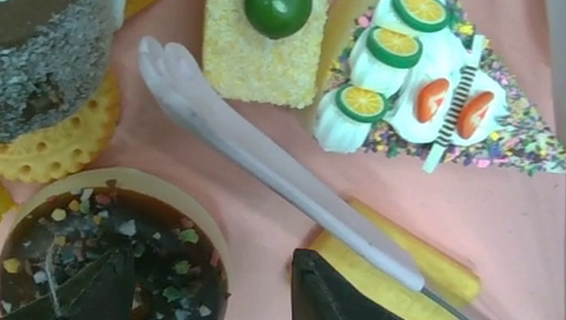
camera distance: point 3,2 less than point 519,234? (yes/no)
Yes.

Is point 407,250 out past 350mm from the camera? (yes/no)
No.

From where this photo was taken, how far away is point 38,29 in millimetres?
107mm.

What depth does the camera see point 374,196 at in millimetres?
186mm.

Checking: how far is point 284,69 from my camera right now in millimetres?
136mm.

